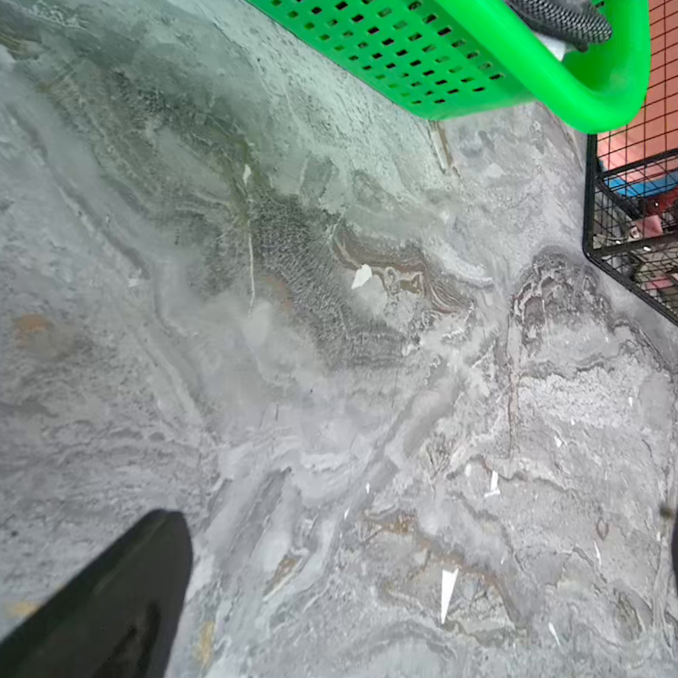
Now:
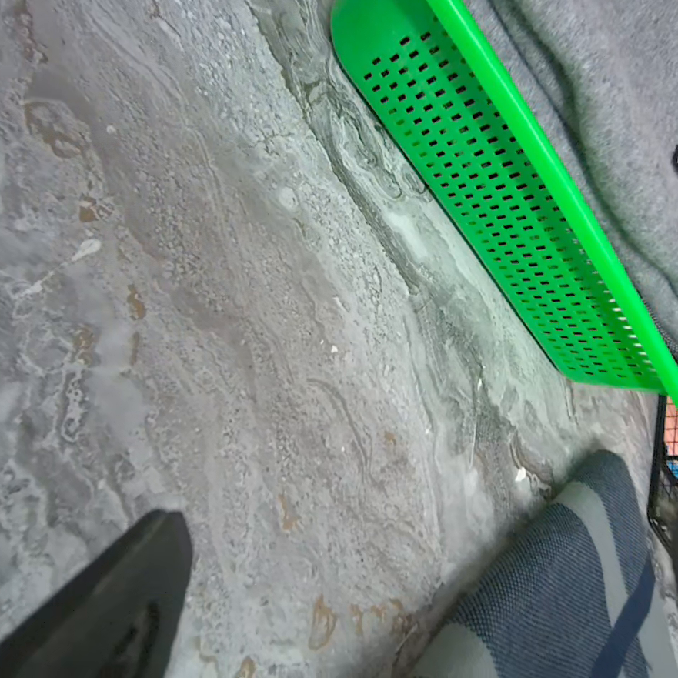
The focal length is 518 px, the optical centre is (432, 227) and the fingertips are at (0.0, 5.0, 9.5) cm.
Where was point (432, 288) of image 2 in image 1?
[81, 38]
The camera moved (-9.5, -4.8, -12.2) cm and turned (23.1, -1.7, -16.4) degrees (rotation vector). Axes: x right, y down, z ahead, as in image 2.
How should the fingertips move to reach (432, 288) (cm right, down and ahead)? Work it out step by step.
Same point in image 1: (81, 38)
Lens distortion: small
Without the rotation = (81, 38) rotated by (-23.1, 1.7, 16.4) degrees = (165, 175)
Disparity in x = 165 − 432 = -267 px
Pixels from centre = 165 − 432 = -267 px
Depth = (focal length × move right − pixels from centre × move ahead) / disparity = (518 × (-9.5) − (-267) × (-12.2)) / (-267) = (-4921 − 3257.4) / (-267) = -8178.4 / (-267) = 30.6 cm
Right of the camera ≈ 0.0 cm
Down from the camera ≈ 3.4 cm
From the fingertips = (right, down, depth) − fingertips = (0.0, 3.4, 30.6) − (0.0, 5.0, 9.5) = (0.0, -1.6, 21.1) cm
Between the fingers? no
